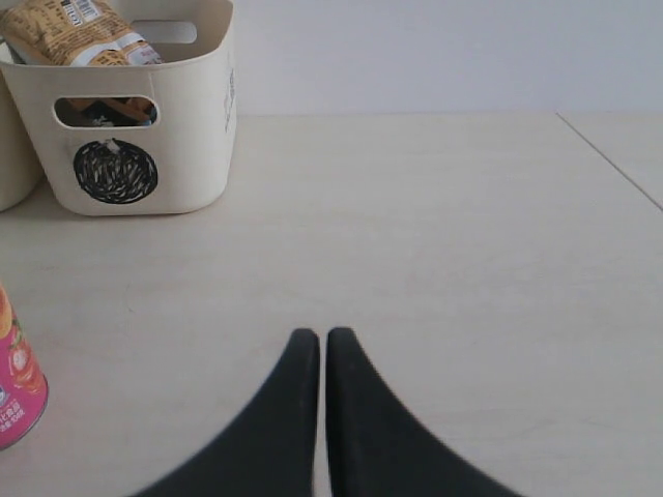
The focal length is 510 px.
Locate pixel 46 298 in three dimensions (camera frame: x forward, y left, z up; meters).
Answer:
(0.385, 0.212, -0.054)

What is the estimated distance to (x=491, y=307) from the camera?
0.380 m

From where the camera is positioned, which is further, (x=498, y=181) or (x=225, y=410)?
(x=498, y=181)

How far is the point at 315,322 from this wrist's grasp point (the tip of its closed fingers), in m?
0.249

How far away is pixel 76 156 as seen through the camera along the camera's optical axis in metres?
0.427

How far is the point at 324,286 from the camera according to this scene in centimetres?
39.7

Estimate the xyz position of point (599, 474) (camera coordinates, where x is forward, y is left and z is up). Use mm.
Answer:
(276, -144, -133)

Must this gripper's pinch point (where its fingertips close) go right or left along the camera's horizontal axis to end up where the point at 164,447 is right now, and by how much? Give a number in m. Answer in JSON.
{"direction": "left", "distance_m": 0.092}

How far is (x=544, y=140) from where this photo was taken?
2.025 feet

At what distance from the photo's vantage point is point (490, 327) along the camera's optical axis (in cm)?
36.3

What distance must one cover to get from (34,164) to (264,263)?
0.854ft

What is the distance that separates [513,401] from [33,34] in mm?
461

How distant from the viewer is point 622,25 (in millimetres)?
624

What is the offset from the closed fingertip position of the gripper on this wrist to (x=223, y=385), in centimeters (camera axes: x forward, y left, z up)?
(20.1, 6.6, -6.8)

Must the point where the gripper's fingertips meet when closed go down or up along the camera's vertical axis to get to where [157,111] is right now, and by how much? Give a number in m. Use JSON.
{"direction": "up", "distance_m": 0.123}

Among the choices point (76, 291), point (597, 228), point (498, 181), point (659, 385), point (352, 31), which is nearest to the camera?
point (659, 385)

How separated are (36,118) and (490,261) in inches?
15.09

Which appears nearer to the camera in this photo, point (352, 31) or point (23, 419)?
point (23, 419)

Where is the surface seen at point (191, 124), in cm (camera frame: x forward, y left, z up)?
(42.5, 11.5, 8.4)

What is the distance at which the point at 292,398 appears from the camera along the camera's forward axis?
0.084 meters

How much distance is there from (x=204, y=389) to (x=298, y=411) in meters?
0.260

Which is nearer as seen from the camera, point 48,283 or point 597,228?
point 48,283

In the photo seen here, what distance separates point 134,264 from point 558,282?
34.0 cm

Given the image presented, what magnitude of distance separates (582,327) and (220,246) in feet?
0.946

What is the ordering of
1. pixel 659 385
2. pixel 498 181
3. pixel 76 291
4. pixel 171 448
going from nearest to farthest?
pixel 171 448
pixel 659 385
pixel 76 291
pixel 498 181

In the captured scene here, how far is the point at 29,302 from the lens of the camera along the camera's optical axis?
382 millimetres

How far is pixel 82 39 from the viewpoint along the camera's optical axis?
0.465 metres
